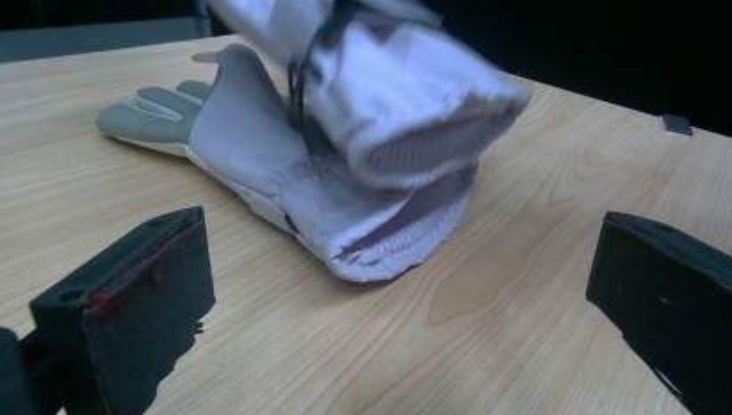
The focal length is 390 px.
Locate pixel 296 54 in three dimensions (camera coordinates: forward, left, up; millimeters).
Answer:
(165, 30, 65)

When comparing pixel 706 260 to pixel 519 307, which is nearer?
pixel 706 260

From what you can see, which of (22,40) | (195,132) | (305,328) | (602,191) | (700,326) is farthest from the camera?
(22,40)

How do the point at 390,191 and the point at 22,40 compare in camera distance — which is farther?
the point at 22,40

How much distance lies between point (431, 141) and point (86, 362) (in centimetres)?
14.3

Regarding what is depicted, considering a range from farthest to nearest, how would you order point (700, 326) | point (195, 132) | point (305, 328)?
point (195, 132) → point (305, 328) → point (700, 326)

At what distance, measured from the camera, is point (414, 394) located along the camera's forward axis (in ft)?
0.441

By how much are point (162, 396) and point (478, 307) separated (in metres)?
0.126

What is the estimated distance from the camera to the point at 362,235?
0.163 m

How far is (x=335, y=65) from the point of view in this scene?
0.517 ft

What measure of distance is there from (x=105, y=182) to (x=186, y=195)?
0.050 meters

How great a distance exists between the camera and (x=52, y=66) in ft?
1.246

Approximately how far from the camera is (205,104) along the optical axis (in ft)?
0.749

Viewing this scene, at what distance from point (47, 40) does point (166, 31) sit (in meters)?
0.318

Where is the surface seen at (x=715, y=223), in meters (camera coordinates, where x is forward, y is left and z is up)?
(0.236, -0.214, -0.010)

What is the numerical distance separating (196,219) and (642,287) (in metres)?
0.091

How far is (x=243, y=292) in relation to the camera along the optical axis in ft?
0.544

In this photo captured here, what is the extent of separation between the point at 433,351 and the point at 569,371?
0.170 feet

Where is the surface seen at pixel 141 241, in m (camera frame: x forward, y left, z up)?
(0.069, 0.041, -0.006)

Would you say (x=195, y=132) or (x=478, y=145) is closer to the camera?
(x=478, y=145)

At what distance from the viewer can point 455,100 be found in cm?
15.9

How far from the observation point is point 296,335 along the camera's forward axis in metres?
0.150

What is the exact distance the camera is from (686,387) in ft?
0.224
